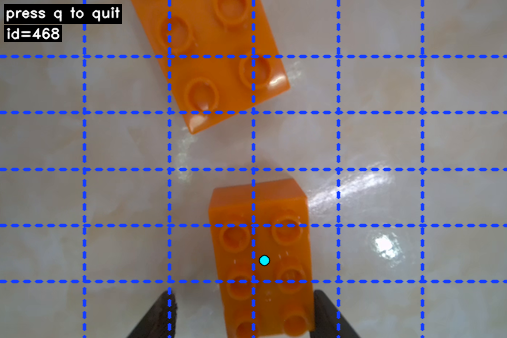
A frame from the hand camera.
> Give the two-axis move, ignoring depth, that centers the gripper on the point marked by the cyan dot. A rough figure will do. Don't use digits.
right by zero inches, up by one inch
